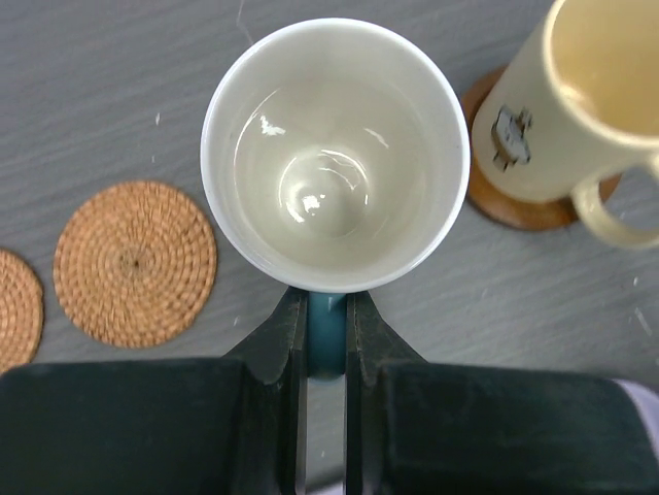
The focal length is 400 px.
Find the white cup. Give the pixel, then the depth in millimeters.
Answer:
(336, 155), 163 millimeters

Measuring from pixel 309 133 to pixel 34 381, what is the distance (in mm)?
135

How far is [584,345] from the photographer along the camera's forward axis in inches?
9.59

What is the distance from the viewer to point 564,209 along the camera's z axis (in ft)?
0.800

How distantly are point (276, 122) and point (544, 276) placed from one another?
0.196 meters

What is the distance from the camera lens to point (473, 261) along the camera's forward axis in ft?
0.828

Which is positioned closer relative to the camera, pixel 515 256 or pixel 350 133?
pixel 350 133

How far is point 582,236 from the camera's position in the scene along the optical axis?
252 millimetres

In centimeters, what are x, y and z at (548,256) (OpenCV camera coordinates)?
(13.7, 0.4, 25.1)

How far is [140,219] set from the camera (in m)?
0.259

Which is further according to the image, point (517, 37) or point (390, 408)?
point (517, 37)

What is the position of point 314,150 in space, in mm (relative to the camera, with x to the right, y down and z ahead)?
(-6, -39, 161)

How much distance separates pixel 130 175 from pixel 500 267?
0.248 metres

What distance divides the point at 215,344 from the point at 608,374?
0.798 ft

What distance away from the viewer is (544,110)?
16.9cm

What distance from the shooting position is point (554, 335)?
9.64 inches

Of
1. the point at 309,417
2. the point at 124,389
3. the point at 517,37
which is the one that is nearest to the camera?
the point at 124,389

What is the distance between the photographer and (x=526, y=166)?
0.677ft
